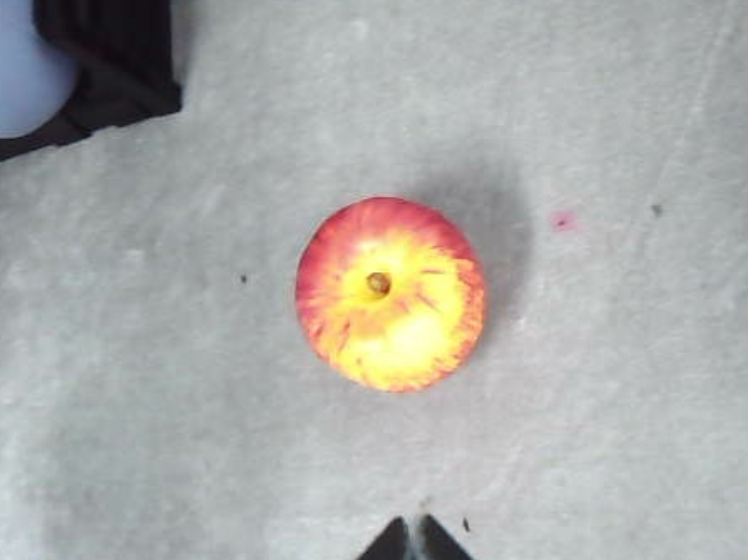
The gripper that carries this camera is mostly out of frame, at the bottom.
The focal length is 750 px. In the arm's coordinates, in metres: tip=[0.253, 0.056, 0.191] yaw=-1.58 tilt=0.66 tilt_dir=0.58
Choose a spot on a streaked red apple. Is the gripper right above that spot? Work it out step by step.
Streaked red apple: pixel (389, 293)
Going straight down, the gripper lands at: (594, 528)
Offset right in the picture ≈ -0.061 m
Offset up in the picture ≈ 0.084 m
Picture right, in the arm's axes = (cos(yaw), sin(yaw)) = (cos(-1.58), sin(-1.58)) = (-0.009, -1.000)
Picture up, in the arm's axes = (-sin(yaw), cos(yaw)) = (1.000, -0.009)
Move = offset right · picture right + offset up · picture up = -0.061 · (-0.009, -1.000) + 0.084 · (1.000, -0.009) = (0.085, 0.060) m
Goal = tip + move = (0.253, 0.056) + (0.085, 0.060) = (0.338, 0.116) m
Length of the move = √(0.085² + 0.060²) = 0.104 m
Lined up (within 0.02 m)? 0.104 ≥ 0.02, so no
